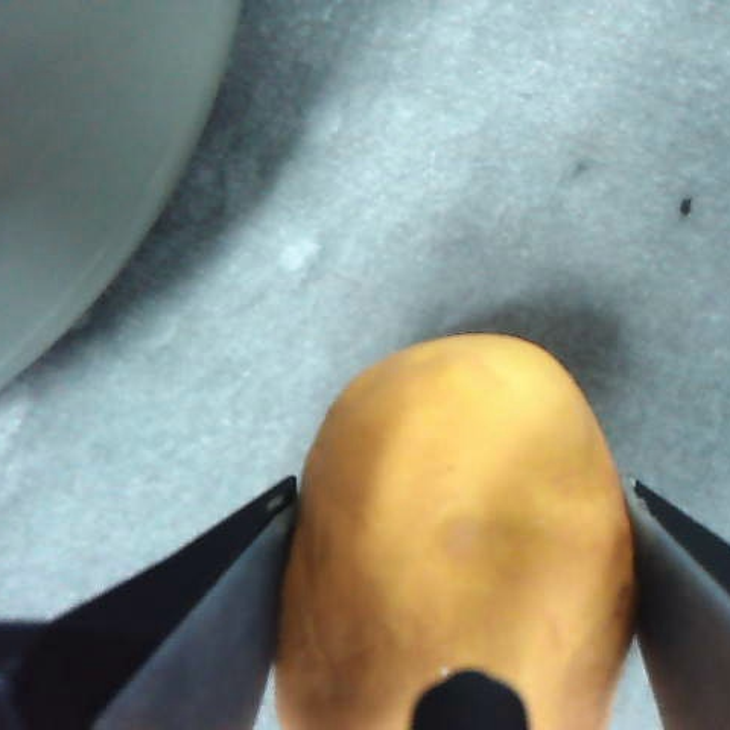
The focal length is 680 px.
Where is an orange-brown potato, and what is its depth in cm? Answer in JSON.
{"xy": [463, 540], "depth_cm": 9.2}
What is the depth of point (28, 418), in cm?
16.6
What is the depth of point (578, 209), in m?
0.15
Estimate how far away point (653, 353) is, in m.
0.15
